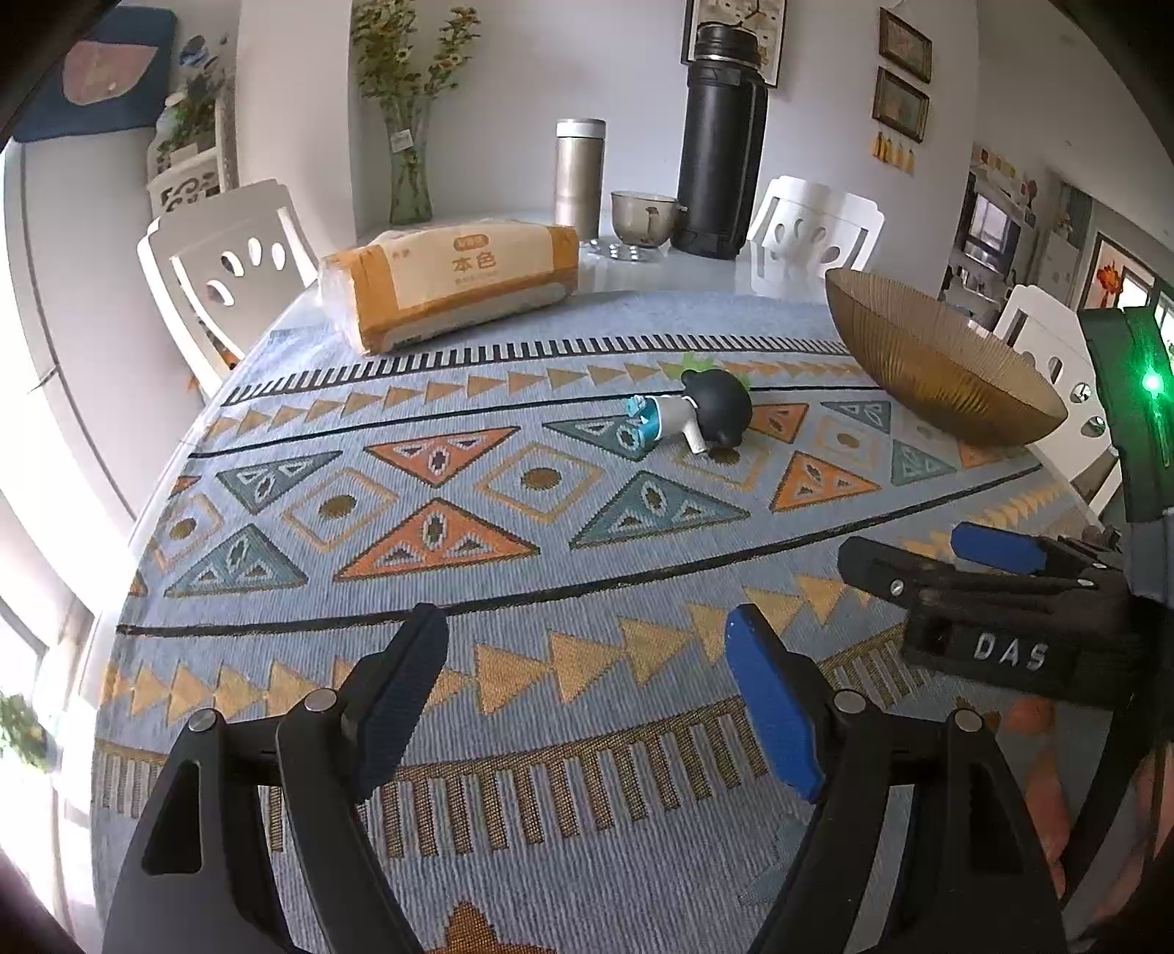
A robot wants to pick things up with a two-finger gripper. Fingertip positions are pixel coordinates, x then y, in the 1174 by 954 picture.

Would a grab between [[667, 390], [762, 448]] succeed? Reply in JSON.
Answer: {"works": true}

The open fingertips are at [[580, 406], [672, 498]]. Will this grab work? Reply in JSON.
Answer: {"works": false, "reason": "slips"}

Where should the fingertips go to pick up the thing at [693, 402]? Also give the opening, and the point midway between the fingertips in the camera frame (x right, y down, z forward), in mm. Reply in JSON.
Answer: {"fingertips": [[663, 384], [756, 463]], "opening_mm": 82, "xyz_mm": [69, -39, 242]}

